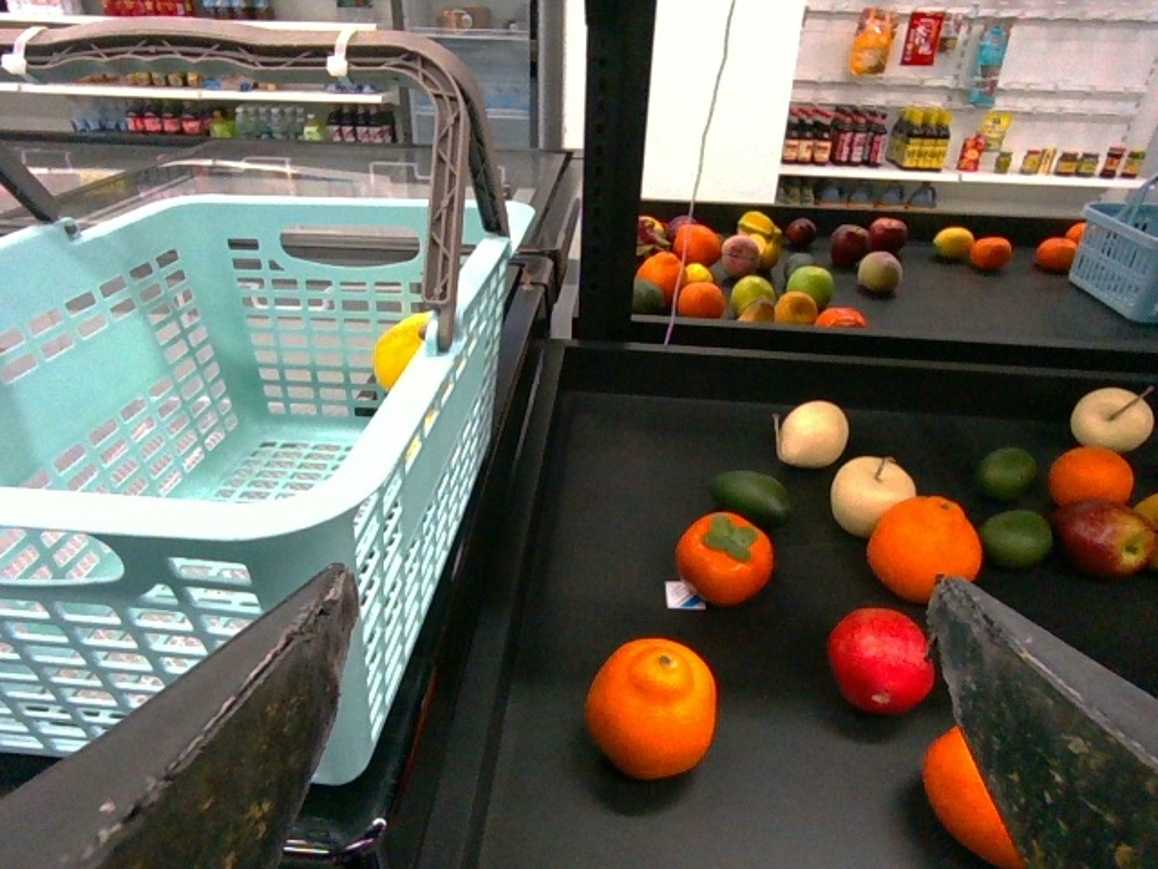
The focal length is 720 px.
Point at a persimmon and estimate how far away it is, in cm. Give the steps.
Pixel: (724, 558)
Endpoints: (692, 524), (759, 591)
Size in the image = √((759 - 692)² + (591 - 524)²) = 95 px
Actual size ≈ 8.4 cm
Depth = focal length × actual size / size in the image = 720 × 8.4 / 95 = 63.7 cm
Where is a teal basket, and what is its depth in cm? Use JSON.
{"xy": [218, 382], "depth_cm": 56.1}
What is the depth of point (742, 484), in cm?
74.6
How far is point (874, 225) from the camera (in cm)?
161.1
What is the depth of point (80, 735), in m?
0.31
